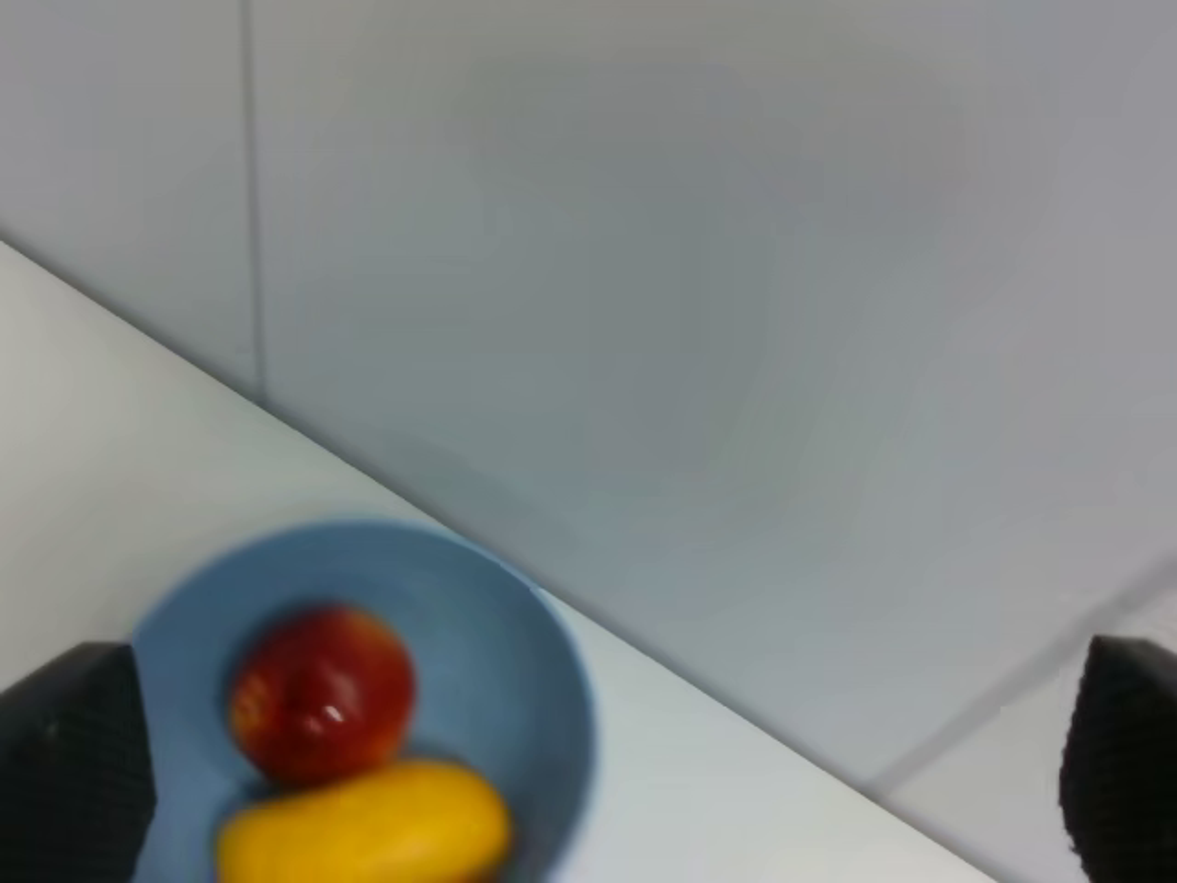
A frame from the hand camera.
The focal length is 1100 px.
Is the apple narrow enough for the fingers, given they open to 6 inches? Yes
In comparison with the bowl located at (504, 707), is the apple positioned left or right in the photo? left
